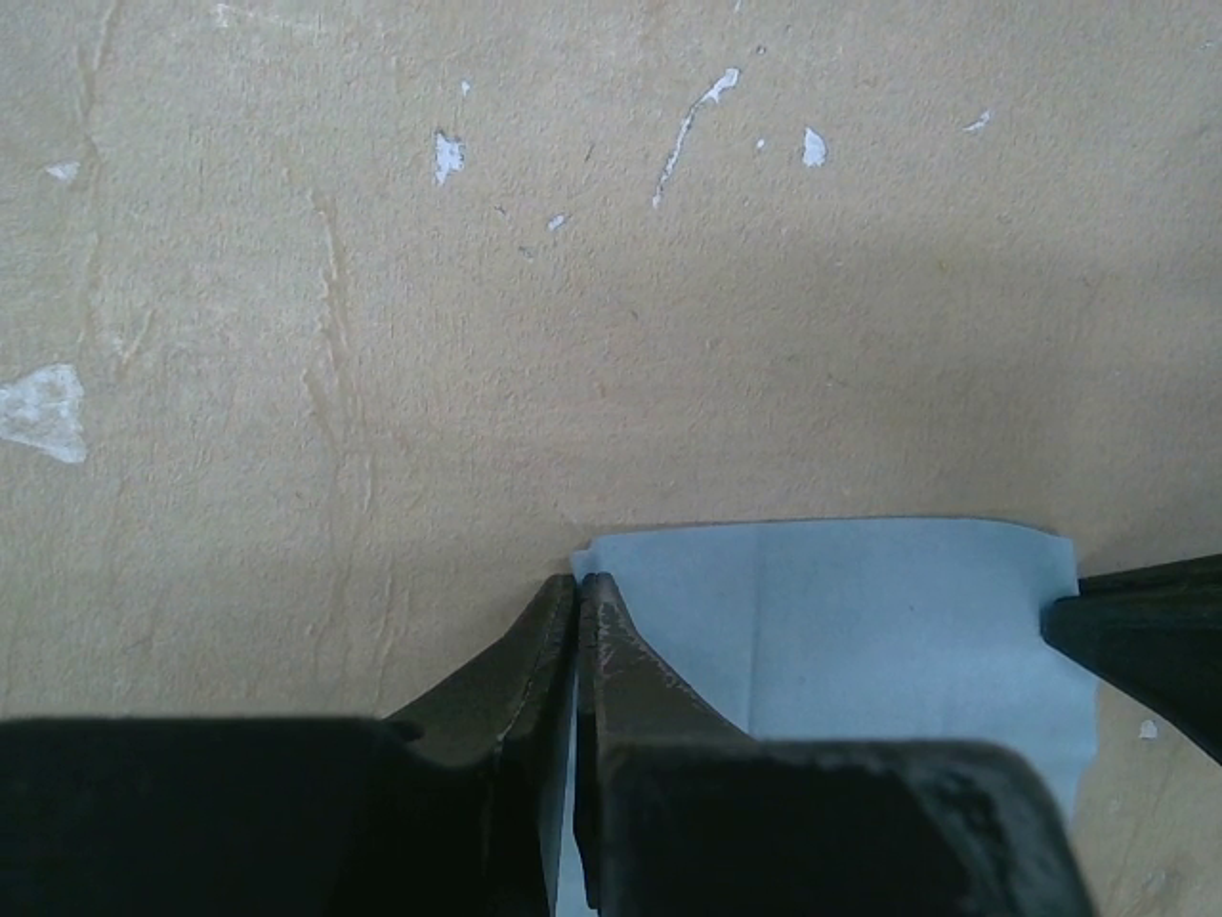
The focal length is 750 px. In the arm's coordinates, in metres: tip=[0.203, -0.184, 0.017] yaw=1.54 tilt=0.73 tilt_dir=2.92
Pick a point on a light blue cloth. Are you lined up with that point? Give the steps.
Light blue cloth: at (837, 629)
Going straight down, the gripper lands at: (576, 583)
Offset right in the picture ≈ 0.058 m
Offset up in the picture ≈ -0.013 m
Picture right, in the arm's axes = (cos(yaw), sin(yaw)) = (cos(1.54), sin(1.54)) = (0.031, 1.000)
Picture up, in the arm's axes = (-sin(yaw), cos(yaw)) = (-1.000, 0.031)
Move = offset right * picture right + offset up * picture up = 0.058 * (0.031, 1.000) + (-0.013) * (-1.000, 0.031) = (0.015, 0.058) m
Target = tip + move = (0.203, -0.184) + (0.015, 0.058) = (0.218, -0.126) m
Length of the move = sqrt(0.015^2 + 0.058^2) = 0.060 m
Lined up (within 0.02 m)? 0.060 >= 0.02, so no
